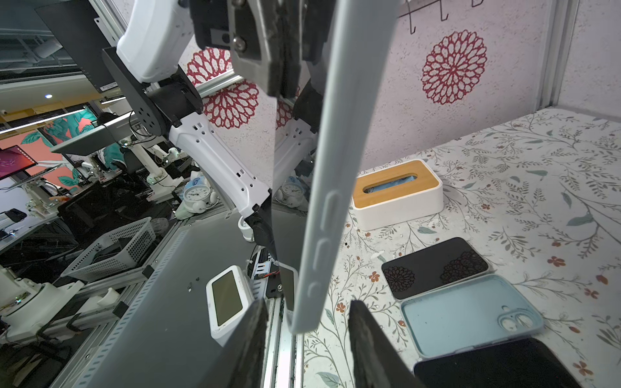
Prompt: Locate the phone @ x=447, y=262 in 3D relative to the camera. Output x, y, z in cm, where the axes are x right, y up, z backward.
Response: (22.8, -11.0, -35.5)

